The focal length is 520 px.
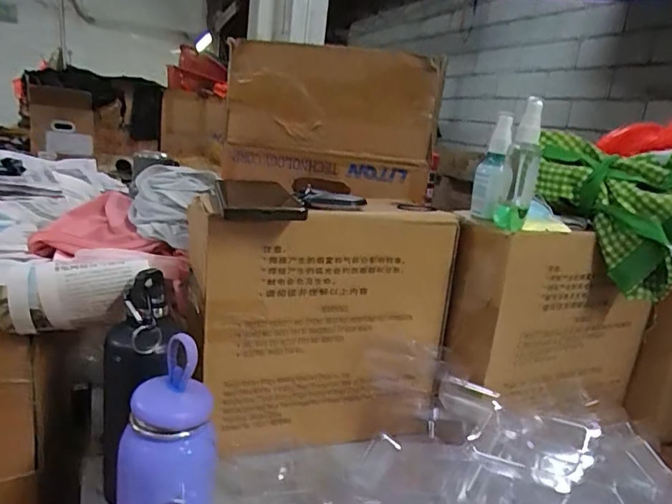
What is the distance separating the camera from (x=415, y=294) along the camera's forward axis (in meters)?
0.595

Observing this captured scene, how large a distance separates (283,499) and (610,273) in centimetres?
44.1

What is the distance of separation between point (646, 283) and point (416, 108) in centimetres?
36.0

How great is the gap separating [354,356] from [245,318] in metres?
0.140

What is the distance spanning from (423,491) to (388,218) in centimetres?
27.1

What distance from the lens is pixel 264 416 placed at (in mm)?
572

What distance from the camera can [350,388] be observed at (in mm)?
605

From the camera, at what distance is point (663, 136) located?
0.701 m

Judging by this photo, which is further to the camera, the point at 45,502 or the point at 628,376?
the point at 628,376

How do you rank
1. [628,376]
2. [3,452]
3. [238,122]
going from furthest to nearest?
[238,122]
[628,376]
[3,452]

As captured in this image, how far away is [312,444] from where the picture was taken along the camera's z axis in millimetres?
603

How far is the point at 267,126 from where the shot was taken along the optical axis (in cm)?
85.3

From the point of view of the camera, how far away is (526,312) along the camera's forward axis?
1.916ft

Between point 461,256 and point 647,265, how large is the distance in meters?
0.202

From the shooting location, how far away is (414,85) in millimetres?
726

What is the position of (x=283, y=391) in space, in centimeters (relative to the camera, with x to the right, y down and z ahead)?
(-5.8, 15.5, 57.4)

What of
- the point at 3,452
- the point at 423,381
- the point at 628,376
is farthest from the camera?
the point at 628,376

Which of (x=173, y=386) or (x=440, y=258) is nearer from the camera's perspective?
(x=173, y=386)

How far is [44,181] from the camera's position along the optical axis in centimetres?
129.3

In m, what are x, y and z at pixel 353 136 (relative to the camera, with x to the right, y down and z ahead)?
(0.028, -0.182, 0.816)

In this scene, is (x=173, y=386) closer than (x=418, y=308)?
Yes

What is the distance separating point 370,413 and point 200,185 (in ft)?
1.174

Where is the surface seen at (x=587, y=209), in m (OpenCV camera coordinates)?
(0.311, -0.053, 0.642)
